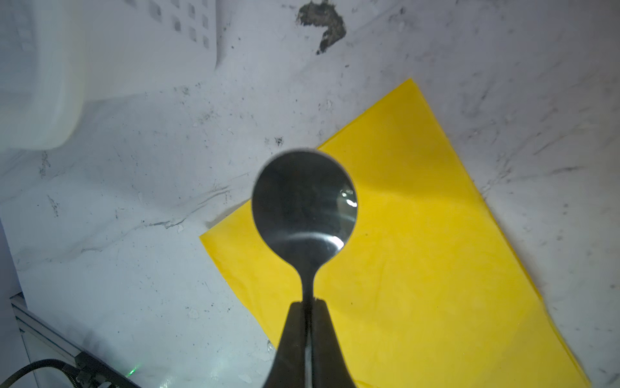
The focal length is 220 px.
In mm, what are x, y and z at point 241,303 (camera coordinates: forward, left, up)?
(208, 62, -103)

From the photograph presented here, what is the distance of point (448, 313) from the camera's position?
14.1cm

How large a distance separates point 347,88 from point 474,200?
9.6 cm

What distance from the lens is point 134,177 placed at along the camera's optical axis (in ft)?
0.72

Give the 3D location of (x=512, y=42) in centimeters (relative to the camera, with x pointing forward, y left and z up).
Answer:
(10.5, -10.0, 6.6)

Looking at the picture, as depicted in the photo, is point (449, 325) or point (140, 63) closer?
point (140, 63)

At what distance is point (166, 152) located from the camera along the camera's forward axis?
197mm

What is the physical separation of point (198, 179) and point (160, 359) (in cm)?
25.3

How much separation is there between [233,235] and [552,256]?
20.8 cm

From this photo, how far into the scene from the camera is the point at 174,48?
112 mm

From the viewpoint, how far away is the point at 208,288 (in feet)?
0.72

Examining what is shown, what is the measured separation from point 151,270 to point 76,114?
23.3 cm

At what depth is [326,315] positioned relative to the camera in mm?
82

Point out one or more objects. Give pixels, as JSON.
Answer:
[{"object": "bowl", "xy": [303, 209]}]

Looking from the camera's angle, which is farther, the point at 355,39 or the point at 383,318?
the point at 383,318

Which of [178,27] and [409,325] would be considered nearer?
[178,27]

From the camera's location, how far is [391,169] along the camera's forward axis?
13.4cm

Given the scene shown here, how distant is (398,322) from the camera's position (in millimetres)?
155
